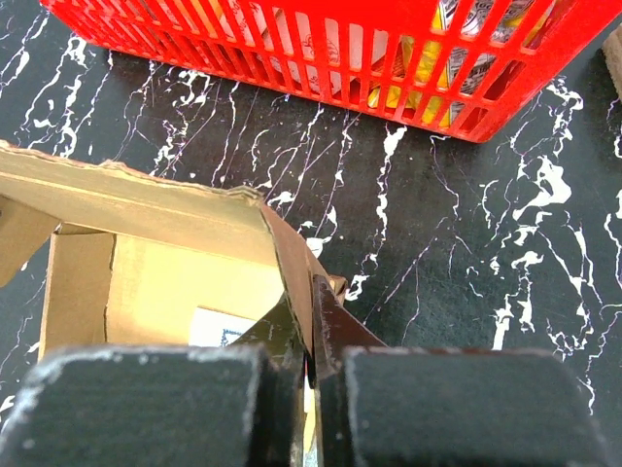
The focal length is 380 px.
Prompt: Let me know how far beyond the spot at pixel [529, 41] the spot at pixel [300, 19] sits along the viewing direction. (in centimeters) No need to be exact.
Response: 4 cm.

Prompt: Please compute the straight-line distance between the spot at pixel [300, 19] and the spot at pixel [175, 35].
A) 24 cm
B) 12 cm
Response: B

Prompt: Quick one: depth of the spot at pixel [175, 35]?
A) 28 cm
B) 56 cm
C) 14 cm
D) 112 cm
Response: A

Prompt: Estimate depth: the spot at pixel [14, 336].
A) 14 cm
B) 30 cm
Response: B

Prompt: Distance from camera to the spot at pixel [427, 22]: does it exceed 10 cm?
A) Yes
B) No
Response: A

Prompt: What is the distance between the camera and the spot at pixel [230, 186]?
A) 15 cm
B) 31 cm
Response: B

